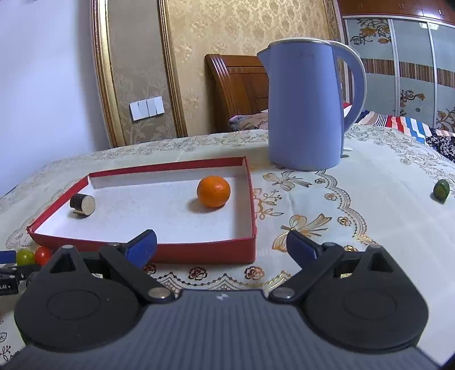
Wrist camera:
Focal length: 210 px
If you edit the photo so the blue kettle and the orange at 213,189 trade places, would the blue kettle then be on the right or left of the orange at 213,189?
Left
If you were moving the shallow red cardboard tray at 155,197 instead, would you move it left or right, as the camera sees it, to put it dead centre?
Right
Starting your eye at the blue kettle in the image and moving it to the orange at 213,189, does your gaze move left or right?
Left
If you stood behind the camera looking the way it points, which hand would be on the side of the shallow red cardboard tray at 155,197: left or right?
Left
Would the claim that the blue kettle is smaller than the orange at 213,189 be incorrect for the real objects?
Yes
